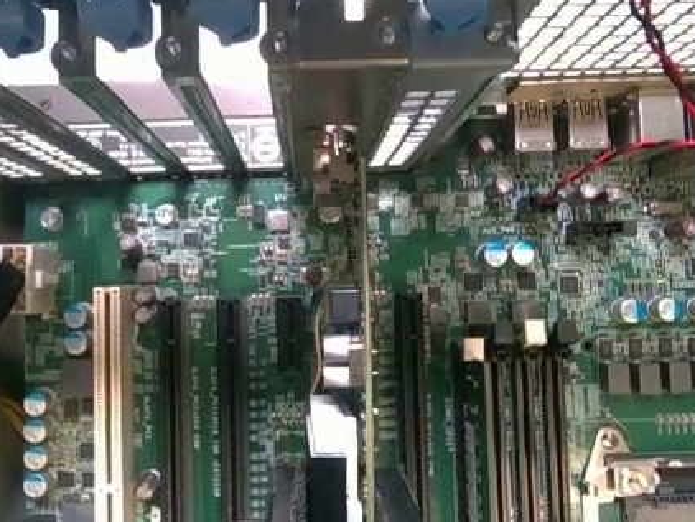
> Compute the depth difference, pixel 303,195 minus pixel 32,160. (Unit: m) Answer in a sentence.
Pixel 303,195 is farther by 0.044 metres.
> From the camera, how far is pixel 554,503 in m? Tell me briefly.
Close to 0.229 metres.
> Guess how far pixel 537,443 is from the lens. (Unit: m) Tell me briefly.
Depth: 0.229 metres.
